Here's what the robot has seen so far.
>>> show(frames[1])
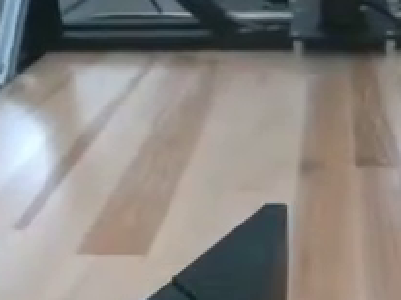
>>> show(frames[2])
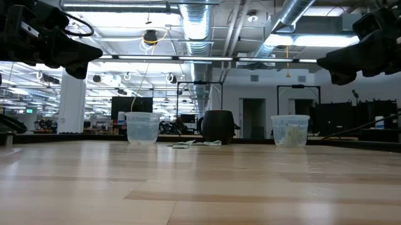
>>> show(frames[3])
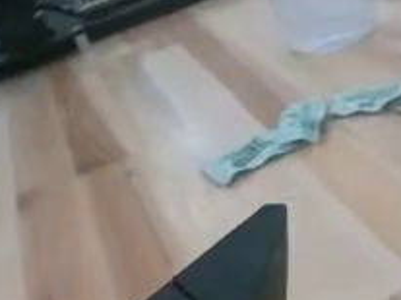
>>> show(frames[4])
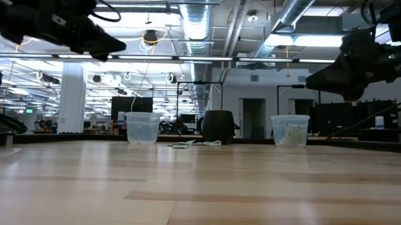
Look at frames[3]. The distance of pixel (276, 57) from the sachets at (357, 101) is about 0.128 m.
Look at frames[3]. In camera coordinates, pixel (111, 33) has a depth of 0.724 m.
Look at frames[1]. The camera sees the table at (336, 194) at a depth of 0.435 m.
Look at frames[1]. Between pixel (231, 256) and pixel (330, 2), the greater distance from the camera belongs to pixel (330, 2).
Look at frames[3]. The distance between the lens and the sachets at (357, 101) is 0.427 m.
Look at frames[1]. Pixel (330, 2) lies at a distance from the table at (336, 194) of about 0.340 m.
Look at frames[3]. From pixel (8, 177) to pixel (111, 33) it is 0.275 m.
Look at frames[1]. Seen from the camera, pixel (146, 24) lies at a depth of 0.789 m.
